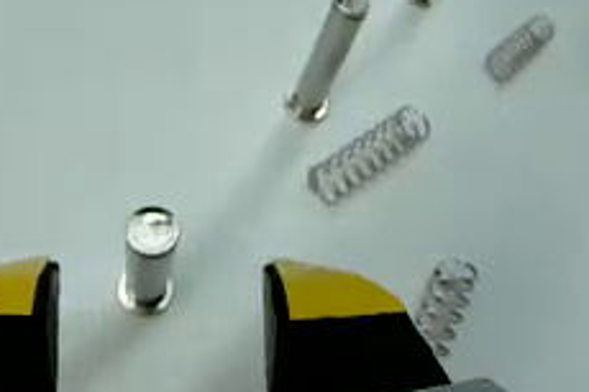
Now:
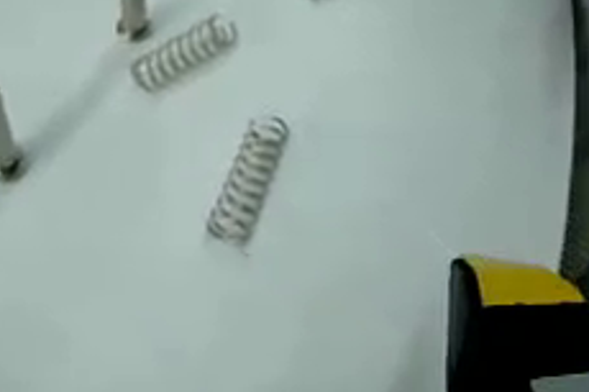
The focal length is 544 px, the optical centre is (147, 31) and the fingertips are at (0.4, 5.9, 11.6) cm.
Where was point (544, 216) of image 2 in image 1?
out of view
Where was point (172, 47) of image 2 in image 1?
[357, 148]
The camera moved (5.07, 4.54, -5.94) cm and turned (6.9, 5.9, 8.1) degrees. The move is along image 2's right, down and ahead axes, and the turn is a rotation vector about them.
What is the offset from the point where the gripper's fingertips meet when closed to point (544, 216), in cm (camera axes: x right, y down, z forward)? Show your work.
Match in image 1: out of view, so can't triangulate
Depth ≈ 17.3 cm
Right of the camera ≈ 16.6 cm
Down from the camera ≈ 7.8 cm
From the fingertips = (right, down, depth) − fingertips = (16.6, 7.8, 17.3) − (0.4, 5.9, 11.6) = (16.2, 1.9, 5.7) cm
Would closing now pinch that exact spot? no
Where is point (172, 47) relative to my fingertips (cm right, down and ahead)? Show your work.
Match in image 1: (357, 148)
Lens distortion: too large to triangulate
Depth ≈ 24.0 cm
Right of the camera = (x − centre x) × depth / focal length = (172 − 147) × 24.0 / 544 = 1.1 cm
Down from the camera = (y − centre y) × depth / focal length = (47 − 31) × 24.0 / 544 = 0.7 cm
From the fingertips = (right, down, depth) − fingertips = (1.1, 0.7, 24.0) − (0.4, 5.9, 11.6) = (0.7, -5.2, 12.4) cm
Would closing now pinch that exact spot? no
